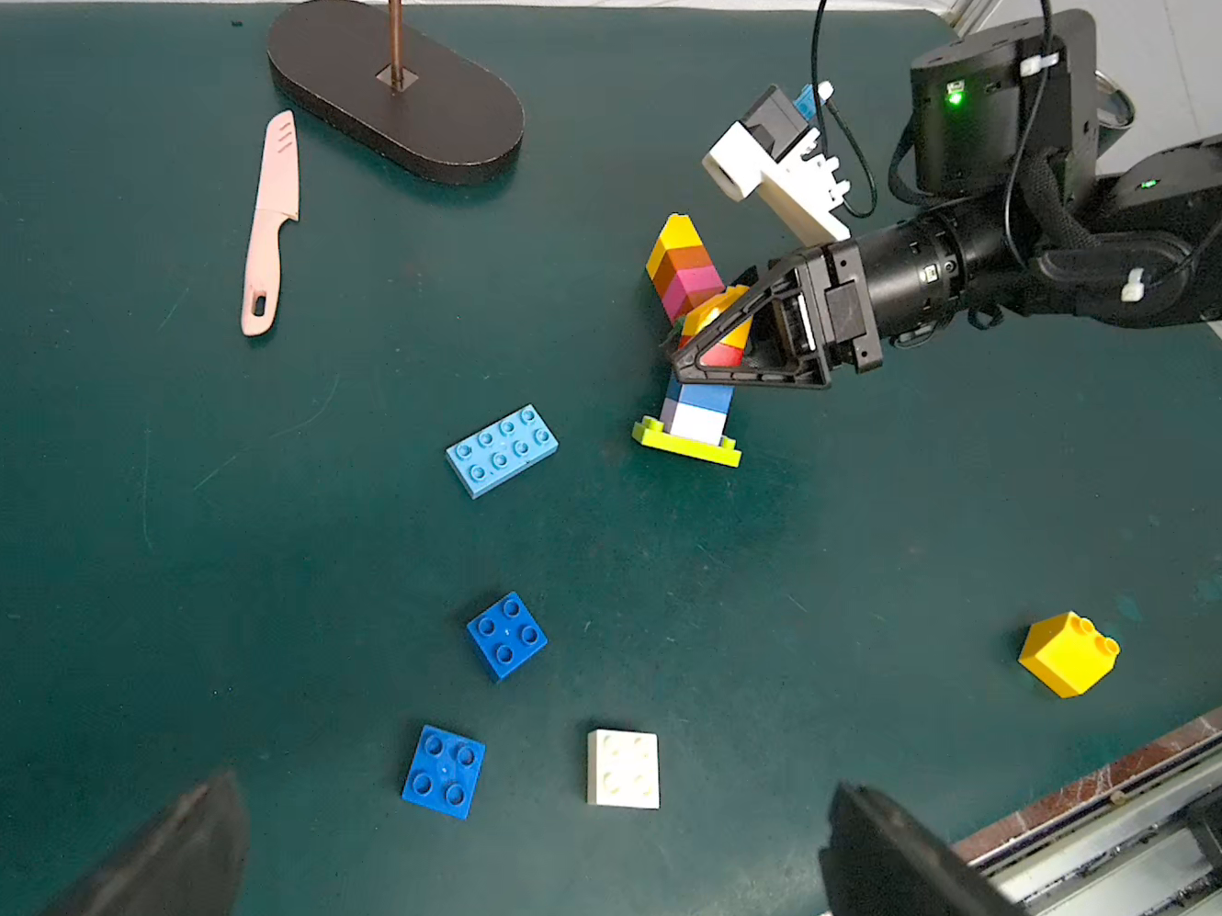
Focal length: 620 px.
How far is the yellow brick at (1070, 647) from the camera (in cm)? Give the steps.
Physical size ≈ 4.2 cm
Edge pixels: (1042, 681), (1091, 624)
Size in pixels = √((1091 - 1042)² + (681 - 624)²) = 75 px
Distance from the camera = focal length × physical size / size in pixels = 620 × 4.2 / 75 = 34.7 cm
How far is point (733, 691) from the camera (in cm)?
34.8
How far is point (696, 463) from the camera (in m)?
0.406
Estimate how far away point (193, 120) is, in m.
0.456
